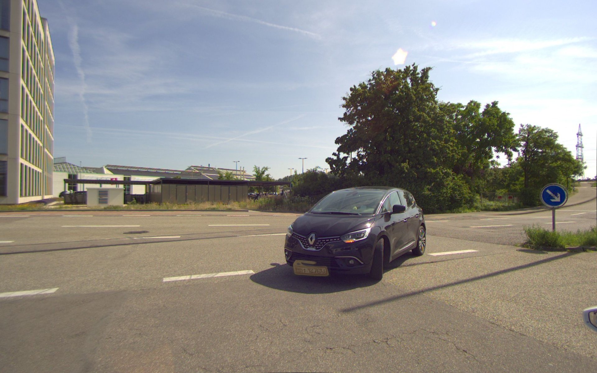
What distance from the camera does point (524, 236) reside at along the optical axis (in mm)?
8156

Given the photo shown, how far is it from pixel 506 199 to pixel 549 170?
38.1 ft

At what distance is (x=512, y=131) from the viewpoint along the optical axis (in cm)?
3667

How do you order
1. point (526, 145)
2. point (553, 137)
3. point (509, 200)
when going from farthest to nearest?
point (526, 145), point (553, 137), point (509, 200)

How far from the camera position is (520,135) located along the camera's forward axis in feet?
128

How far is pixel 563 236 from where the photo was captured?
27.7 feet

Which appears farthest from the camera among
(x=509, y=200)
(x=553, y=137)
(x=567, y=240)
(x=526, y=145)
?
(x=526, y=145)

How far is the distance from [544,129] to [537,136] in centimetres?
172

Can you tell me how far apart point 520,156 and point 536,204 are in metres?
10.6

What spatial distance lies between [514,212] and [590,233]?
914 cm

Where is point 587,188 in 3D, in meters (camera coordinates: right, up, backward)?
(45.83, 0.10, -48.91)

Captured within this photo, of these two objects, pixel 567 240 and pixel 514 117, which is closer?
pixel 567 240

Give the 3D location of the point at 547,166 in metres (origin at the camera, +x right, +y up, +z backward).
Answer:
(29.16, 2.51, -36.26)

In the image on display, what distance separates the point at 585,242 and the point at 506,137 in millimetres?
34574

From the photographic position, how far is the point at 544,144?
120 ft

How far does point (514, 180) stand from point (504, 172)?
3200 cm

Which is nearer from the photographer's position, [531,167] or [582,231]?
[582,231]

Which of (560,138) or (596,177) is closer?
(560,138)

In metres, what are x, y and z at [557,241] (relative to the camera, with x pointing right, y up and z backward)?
(6.99, -1.37, -8.35)

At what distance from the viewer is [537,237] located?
802 centimetres

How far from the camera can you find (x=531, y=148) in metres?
37.3

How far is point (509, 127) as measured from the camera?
118 feet

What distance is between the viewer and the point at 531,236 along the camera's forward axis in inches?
318
